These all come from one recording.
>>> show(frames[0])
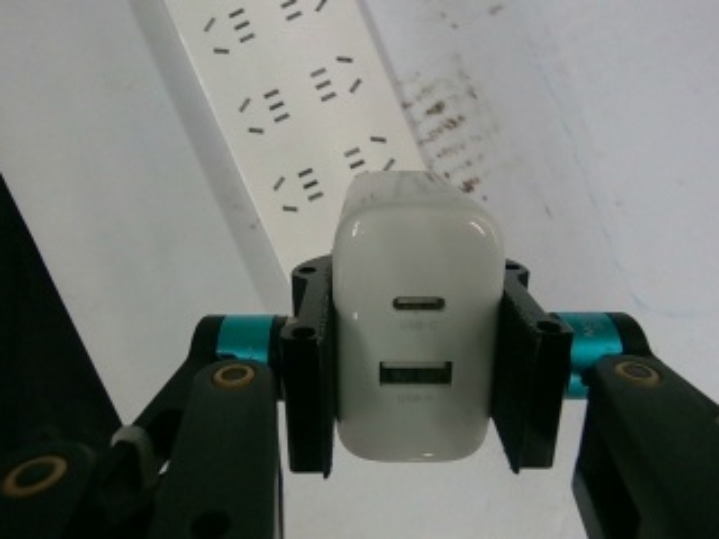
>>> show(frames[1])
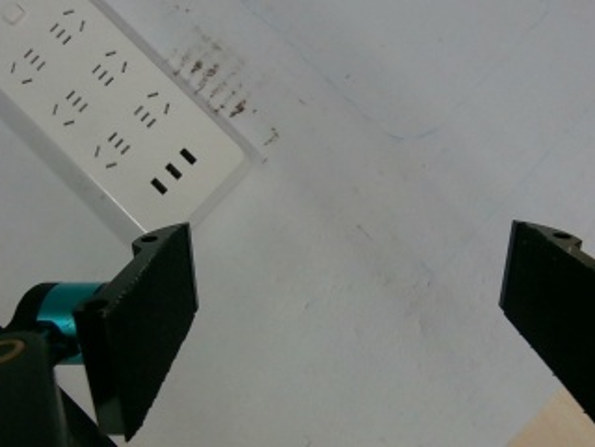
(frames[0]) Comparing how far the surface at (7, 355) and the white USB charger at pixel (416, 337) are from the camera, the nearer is the white USB charger at pixel (416, 337).
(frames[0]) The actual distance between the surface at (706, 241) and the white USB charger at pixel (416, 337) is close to 253 millimeters.
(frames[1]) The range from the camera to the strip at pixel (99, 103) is 275 millimeters.
